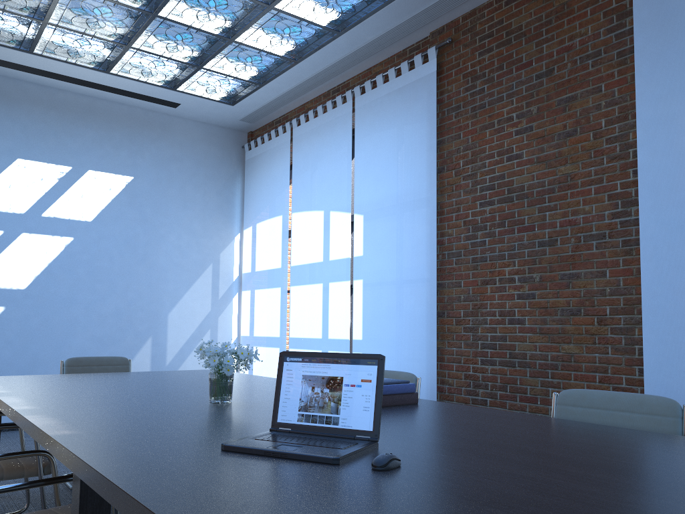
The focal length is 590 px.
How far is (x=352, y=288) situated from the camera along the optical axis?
23.4ft

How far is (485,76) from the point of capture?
16.6 feet

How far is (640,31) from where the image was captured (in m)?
3.92

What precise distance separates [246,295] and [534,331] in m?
4.59

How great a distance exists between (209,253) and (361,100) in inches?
123

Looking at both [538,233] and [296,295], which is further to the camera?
[296,295]

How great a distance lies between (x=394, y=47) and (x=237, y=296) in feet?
13.3

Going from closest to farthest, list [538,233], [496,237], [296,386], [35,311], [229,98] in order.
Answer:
1. [296,386]
2. [538,233]
3. [496,237]
4. [35,311]
5. [229,98]

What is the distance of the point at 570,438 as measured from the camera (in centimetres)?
200

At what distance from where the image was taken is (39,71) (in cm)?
734

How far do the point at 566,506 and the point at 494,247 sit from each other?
12.5 feet

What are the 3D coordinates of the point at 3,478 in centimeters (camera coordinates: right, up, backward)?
(-181, -105, -316)

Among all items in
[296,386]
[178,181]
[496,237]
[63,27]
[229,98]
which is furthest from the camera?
[178,181]

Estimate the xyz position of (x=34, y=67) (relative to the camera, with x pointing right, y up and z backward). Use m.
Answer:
(-3.39, 2.34, -6.51)

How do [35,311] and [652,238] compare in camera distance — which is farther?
[35,311]

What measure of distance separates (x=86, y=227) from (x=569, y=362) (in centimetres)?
571

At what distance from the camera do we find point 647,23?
3.89 m

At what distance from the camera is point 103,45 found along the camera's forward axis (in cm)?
602

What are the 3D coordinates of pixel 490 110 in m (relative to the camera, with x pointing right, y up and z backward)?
(1.25, 1.43, -5.01)

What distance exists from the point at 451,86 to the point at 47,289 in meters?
5.04

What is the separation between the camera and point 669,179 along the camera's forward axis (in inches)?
146

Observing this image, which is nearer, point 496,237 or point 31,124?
point 496,237

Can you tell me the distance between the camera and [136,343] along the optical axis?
7480 millimetres
